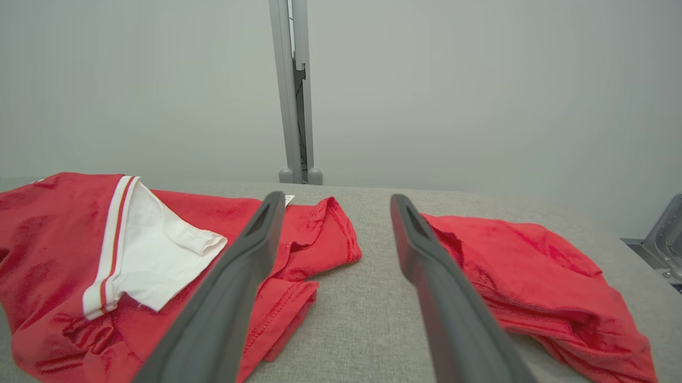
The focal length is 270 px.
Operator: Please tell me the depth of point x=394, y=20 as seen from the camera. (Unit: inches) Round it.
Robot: 21 in
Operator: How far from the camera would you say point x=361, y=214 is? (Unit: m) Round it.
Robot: 0.34 m
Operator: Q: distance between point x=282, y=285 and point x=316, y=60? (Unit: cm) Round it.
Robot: 51 cm
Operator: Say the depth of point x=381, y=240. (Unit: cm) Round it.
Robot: 29 cm
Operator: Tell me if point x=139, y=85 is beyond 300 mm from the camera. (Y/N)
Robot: Y
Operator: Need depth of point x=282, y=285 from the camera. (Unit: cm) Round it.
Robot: 21 cm
